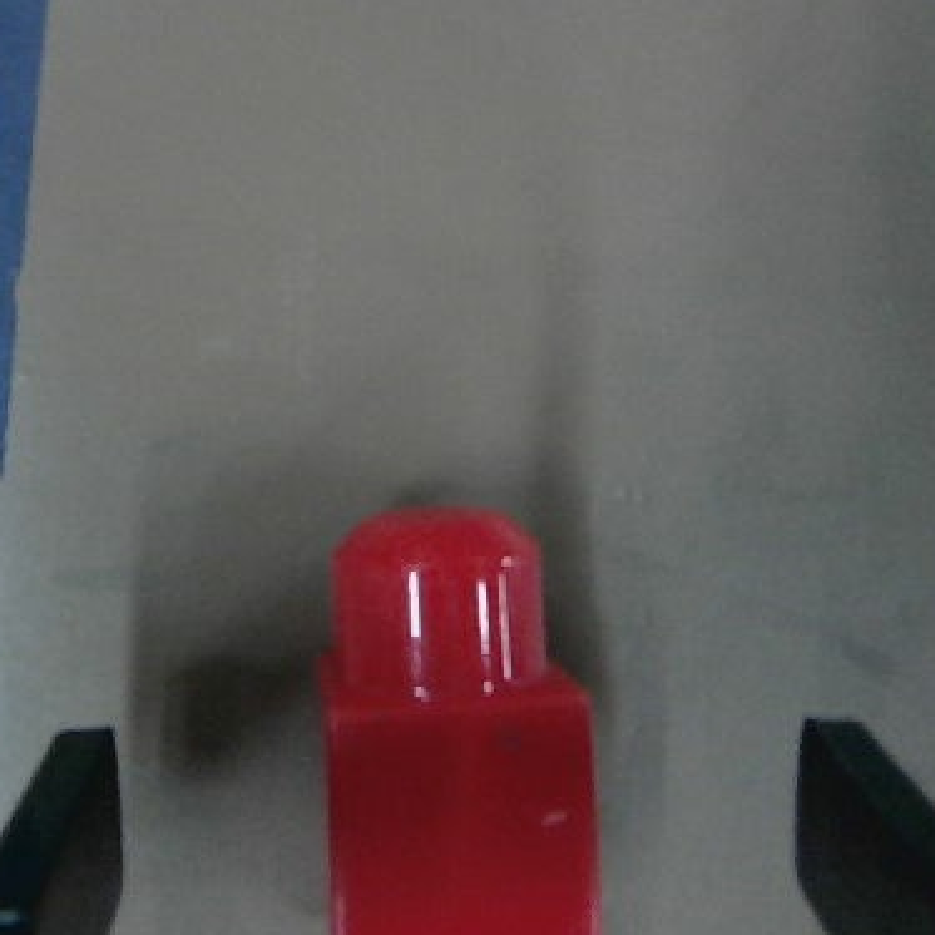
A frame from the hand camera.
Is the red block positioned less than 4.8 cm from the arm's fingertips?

Yes.

